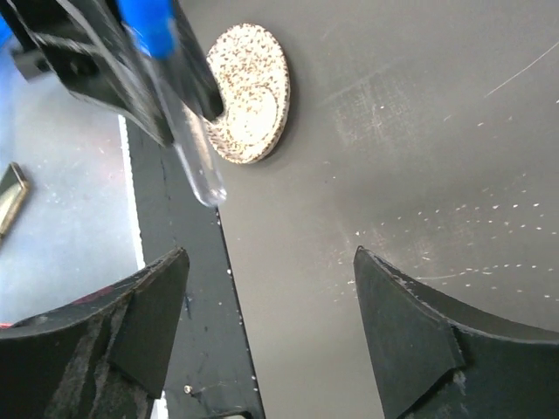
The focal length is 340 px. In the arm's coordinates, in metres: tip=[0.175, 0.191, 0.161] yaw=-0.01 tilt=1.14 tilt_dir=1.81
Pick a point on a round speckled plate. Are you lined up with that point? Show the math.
Round speckled plate: at (247, 63)
Where the gripper would land if it went straight down: (360, 270)
Error right in the image ≈ -0.112 m
Error up in the image ≈ 0.225 m
Image right, in the arm's axes = (cos(yaw), sin(yaw)) = (cos(-0.01), sin(-0.01)) = (1.000, -0.010)
Image up, in the arm's axes = (-sin(yaw), cos(yaw)) = (0.010, 1.000)
Move = error right × image right + error up × image up = -0.112 × (1.000, -0.010) + 0.225 × (0.010, 1.000) = (-0.110, 0.226) m
Goal = tip + move = (0.175, 0.191) + (-0.110, 0.226) = (0.065, 0.417) m
Length of the move = √((-0.110)² + 0.226²) = 0.251 m
Lined up (within 0.02 m)? 0.251 ≥ 0.02, so no
